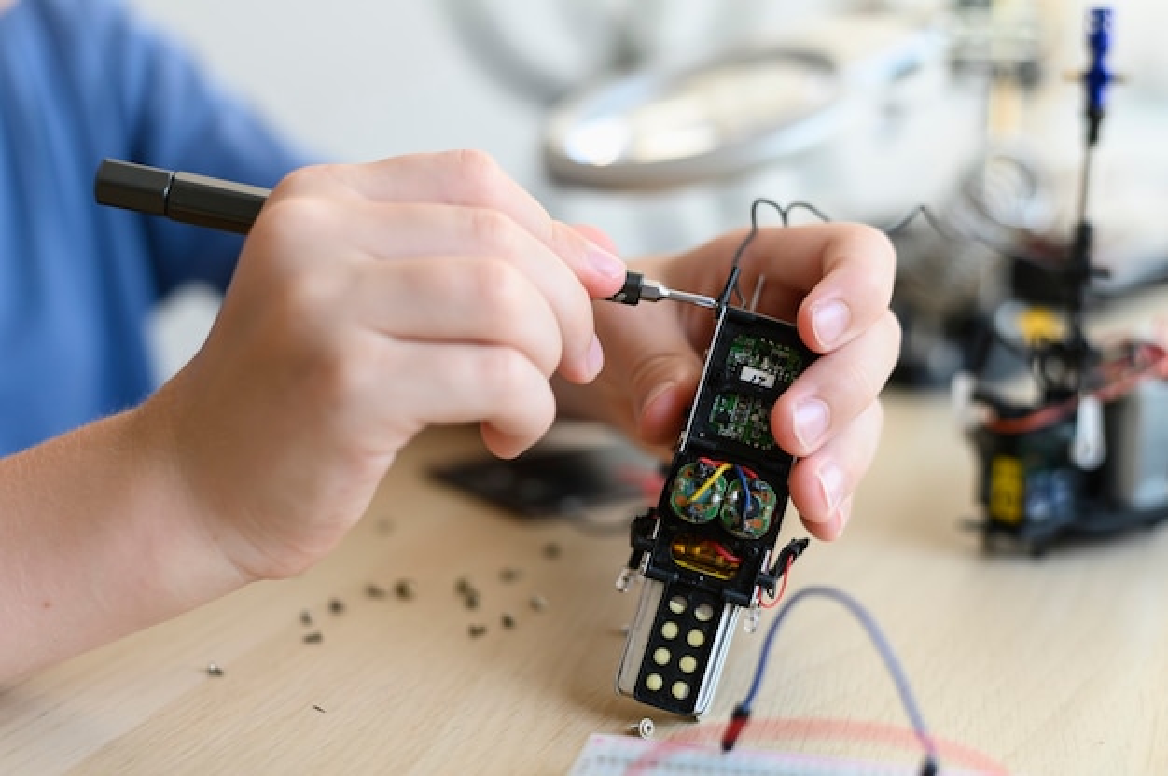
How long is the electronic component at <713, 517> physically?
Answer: Approx. 10.8 centimetres.
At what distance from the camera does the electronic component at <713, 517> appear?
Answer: Approx. 48.6 centimetres.
